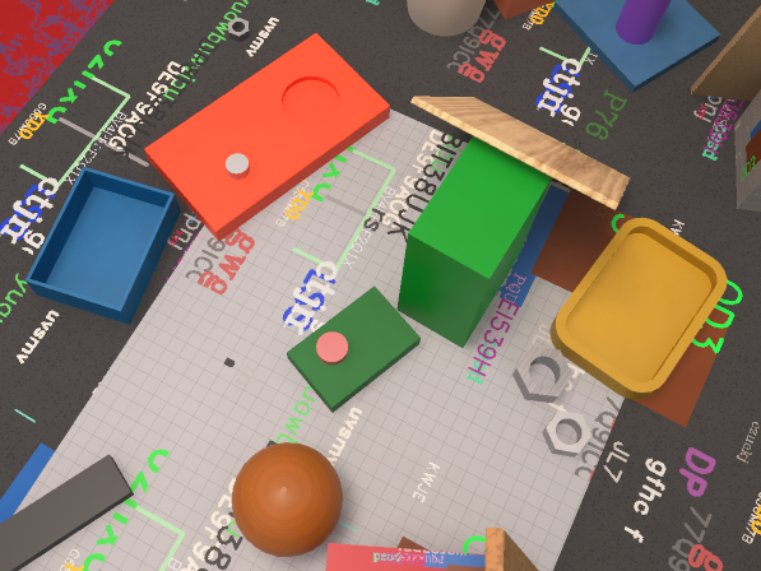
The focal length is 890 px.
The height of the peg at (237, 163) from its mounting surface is 0.9 centimetres.
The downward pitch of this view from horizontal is 68°.
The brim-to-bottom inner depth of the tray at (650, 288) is 1.1 centimetres.
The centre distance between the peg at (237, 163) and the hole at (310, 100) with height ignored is 7.8 centimetres.
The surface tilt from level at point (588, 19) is 0°.
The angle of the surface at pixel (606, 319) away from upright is 90°.
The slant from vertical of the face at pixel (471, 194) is 90°.
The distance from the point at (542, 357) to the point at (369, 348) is 11.5 centimetres.
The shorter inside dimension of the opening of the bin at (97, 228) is 6.5 centimetres.
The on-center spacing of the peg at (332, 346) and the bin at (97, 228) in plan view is 17.8 centimetres.
